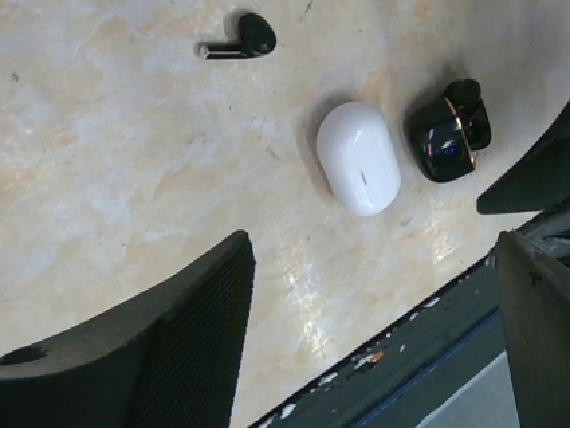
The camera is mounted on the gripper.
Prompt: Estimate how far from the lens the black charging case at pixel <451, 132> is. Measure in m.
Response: Approximately 0.314 m.

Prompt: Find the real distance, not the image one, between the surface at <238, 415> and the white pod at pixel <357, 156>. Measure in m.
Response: Approximately 0.176 m.

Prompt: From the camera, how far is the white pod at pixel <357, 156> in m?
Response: Approximately 0.284 m.

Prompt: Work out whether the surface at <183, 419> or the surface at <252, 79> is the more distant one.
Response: The surface at <252, 79>.

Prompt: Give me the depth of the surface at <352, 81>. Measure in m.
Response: Approximately 0.291 m.

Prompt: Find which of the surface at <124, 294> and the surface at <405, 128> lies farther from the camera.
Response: The surface at <405, 128>.

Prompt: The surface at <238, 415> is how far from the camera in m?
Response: Approximately 0.359 m.

